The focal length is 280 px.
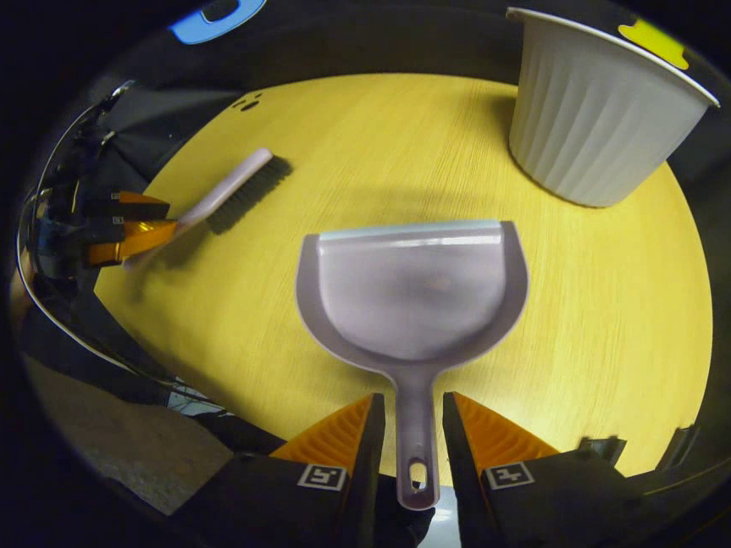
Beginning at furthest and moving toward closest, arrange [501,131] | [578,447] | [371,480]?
[501,131]
[578,447]
[371,480]

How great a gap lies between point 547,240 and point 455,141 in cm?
19.4

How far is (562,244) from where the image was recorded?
0.224 meters

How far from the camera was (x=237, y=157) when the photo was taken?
1.357ft

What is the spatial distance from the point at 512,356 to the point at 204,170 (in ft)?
1.946

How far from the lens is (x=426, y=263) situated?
8.83 inches

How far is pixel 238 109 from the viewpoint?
1.812ft

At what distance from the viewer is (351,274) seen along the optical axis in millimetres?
238

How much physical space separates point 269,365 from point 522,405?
238 mm

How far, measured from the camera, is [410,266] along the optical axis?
0.228 meters

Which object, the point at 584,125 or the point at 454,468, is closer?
the point at 454,468

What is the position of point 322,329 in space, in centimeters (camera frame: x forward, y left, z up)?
(20.7, 3.5, -4.9)

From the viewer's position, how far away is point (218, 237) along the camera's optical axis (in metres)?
0.334

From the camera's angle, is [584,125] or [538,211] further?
[538,211]

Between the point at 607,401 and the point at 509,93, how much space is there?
574 mm

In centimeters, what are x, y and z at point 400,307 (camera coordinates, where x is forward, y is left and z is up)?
(22.2, -2.8, -3.2)

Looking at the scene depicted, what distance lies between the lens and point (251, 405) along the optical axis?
0.232m

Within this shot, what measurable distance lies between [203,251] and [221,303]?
104mm

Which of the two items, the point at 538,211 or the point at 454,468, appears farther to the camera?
the point at 538,211

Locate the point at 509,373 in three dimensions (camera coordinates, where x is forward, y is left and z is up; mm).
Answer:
(191, -119, -97)

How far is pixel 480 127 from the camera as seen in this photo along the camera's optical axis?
1.034ft

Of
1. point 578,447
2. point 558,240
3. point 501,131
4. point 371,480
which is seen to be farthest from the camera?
point 501,131

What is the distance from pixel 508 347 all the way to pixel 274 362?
0.219 meters
